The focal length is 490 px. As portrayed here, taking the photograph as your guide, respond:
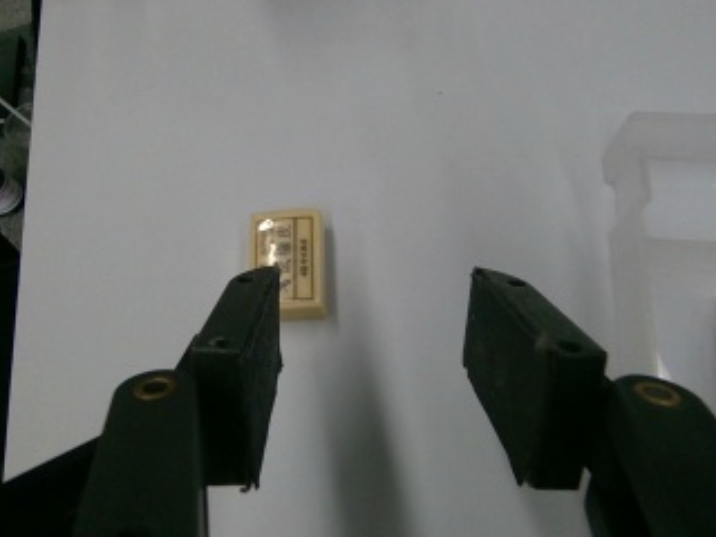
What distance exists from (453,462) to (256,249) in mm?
83

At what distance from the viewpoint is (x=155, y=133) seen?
0.184 meters

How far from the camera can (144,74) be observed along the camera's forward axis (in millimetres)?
197

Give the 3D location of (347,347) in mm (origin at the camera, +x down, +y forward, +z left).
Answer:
(24, 148, 3)

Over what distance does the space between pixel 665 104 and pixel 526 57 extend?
0.050 metres

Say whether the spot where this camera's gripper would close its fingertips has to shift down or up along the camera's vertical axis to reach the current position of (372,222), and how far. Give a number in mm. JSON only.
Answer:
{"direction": "up", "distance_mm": 22}

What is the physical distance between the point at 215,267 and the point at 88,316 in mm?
46

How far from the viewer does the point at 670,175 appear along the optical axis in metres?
0.163

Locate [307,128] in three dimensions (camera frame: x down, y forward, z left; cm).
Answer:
(-5.2, 18.0, 1.9)

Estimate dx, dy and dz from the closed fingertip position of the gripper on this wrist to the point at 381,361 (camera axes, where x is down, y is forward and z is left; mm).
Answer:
(21, 34, -5)

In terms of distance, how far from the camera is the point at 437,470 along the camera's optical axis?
0.134 metres

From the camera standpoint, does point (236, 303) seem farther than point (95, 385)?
No

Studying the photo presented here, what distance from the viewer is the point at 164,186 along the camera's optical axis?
0.573 ft

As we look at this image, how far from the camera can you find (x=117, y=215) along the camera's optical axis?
0.563 feet

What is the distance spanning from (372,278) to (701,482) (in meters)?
0.109

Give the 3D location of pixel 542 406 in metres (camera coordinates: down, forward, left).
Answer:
(0.020, 0.073, -0.027)

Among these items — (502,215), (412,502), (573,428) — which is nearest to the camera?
(573,428)

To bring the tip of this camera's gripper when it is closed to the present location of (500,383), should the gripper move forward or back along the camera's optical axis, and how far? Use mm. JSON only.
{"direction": "back", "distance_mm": 26}

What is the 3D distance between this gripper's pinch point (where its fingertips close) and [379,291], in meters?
0.042

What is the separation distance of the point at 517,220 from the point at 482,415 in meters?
0.063

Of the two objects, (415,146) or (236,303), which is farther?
(415,146)

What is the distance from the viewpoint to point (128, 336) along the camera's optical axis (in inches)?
6.07

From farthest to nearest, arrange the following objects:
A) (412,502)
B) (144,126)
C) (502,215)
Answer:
1. (144,126)
2. (502,215)
3. (412,502)

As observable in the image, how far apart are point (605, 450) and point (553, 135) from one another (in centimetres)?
12.9

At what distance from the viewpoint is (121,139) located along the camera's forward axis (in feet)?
0.605

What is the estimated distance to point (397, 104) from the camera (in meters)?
0.181

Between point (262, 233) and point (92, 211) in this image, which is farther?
point (92, 211)
